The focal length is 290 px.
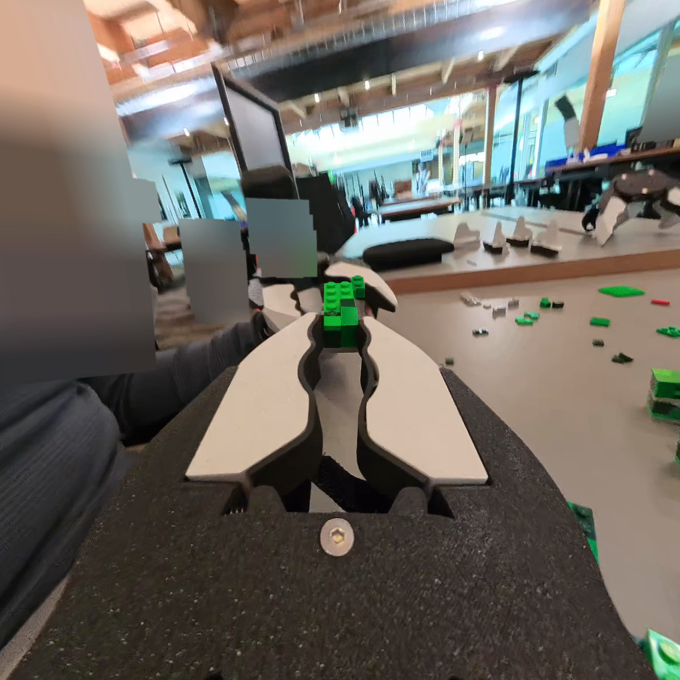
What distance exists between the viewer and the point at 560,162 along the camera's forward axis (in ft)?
10.14

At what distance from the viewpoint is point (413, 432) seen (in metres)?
0.07

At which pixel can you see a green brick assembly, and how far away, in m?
[340,321], 0.130 m

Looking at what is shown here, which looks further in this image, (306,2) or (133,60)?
(133,60)

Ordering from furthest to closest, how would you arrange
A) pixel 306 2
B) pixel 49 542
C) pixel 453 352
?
1. pixel 306 2
2. pixel 453 352
3. pixel 49 542

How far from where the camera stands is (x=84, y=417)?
0.725 ft

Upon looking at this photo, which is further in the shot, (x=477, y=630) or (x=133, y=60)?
(x=133, y=60)

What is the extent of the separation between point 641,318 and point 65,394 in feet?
1.85

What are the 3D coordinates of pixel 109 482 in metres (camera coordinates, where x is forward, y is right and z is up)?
(0.212, -0.171, -0.106)

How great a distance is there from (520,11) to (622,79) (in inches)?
81.44

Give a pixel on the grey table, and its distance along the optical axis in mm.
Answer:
(515, 405), 232 mm

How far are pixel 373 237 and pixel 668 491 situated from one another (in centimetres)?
111.1

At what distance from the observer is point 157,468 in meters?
0.06

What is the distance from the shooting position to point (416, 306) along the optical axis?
46.5cm

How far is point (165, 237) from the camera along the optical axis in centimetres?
467.0

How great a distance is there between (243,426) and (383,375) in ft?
0.14

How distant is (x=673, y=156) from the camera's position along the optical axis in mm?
2125

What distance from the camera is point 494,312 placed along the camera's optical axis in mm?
395

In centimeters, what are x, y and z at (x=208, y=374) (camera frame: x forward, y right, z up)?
(33.4, -15.3, -4.1)
